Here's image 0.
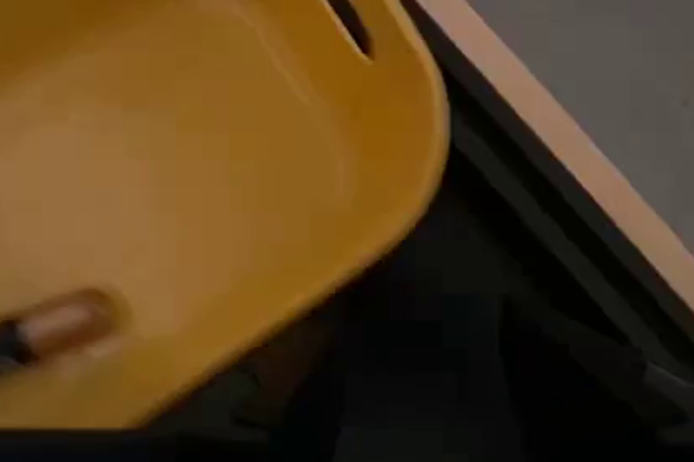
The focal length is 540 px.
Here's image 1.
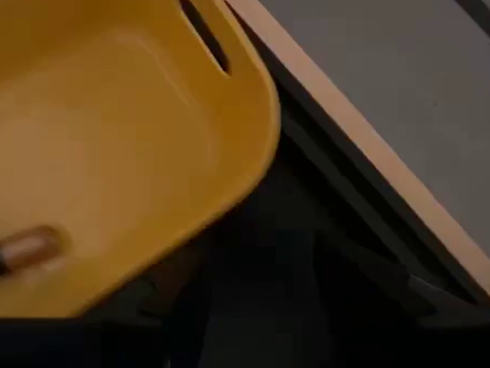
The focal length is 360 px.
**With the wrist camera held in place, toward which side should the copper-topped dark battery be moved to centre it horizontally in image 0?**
Right

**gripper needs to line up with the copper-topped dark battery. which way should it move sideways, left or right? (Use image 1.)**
Left

